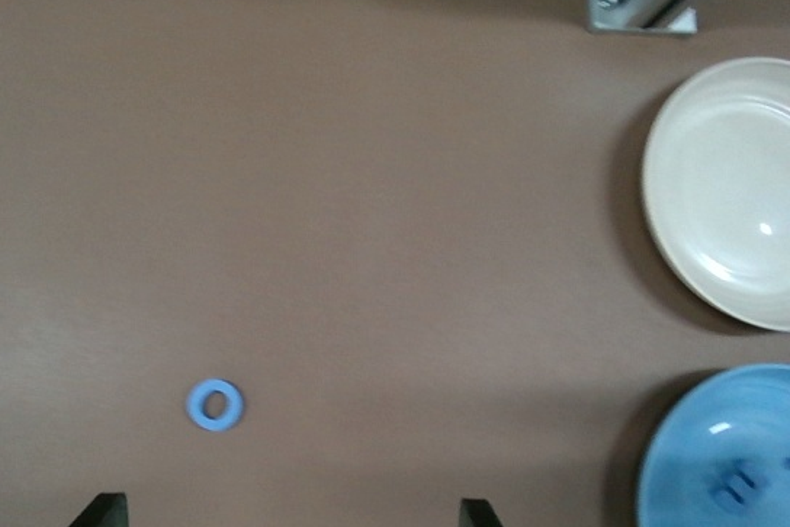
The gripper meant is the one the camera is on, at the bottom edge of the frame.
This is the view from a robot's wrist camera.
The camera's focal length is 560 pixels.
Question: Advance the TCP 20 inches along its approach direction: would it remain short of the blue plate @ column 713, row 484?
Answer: no

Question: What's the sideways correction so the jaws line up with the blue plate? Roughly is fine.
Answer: right: 11 inches

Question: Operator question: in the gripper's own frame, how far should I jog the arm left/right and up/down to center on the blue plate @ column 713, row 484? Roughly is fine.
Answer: right: 11 inches / down: 3 inches

